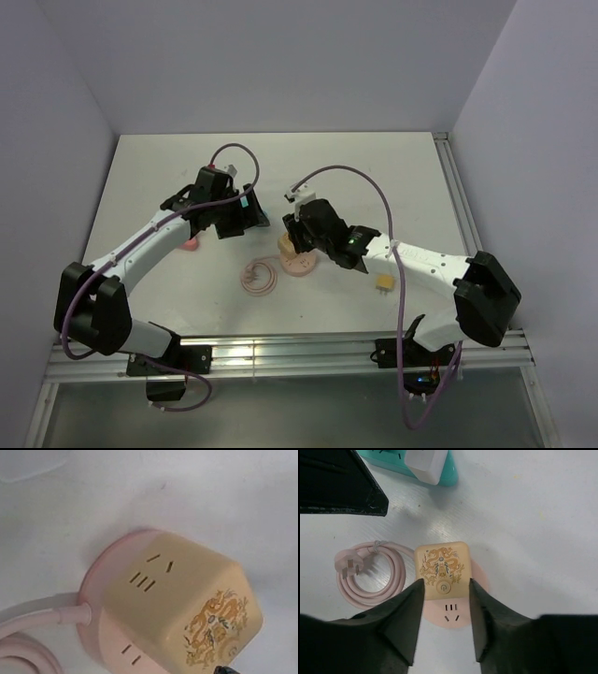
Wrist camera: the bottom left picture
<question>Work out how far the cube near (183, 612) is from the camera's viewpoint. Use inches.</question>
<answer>8.4 inches</answer>
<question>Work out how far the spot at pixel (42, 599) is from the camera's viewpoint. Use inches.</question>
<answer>10.5 inches</answer>
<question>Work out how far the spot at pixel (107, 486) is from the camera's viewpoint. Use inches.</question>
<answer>10.8 inches</answer>
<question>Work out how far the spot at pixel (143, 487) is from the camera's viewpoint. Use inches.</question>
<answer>11.4 inches</answer>
